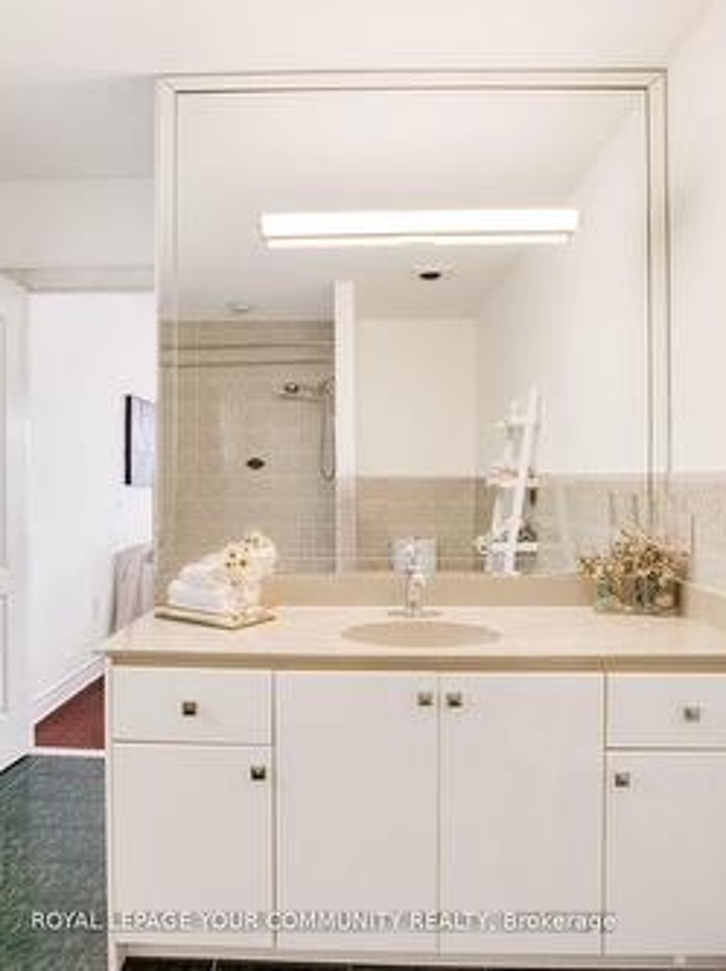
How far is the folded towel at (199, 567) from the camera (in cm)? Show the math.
Edge pixels: (177, 574), (225, 572)
Real size: about 12.7 cm
Size in the image = sqrt((225 - 177)^2 + (574 - 572)^2) = 48 px
Focal length: about 730 px
Distance = focal length * real size / size in the image = 730 * 12.7 / 48 = 193.1 cm
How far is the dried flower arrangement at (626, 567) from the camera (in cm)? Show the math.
Edge pixels: (579, 569), (686, 569)
Real size: about 29.3 cm
Size in the image = 686 - 579 = 107 px
Distance = focal length * real size / size in the image = 730 * 29.3 / 107 = 199.9 cm
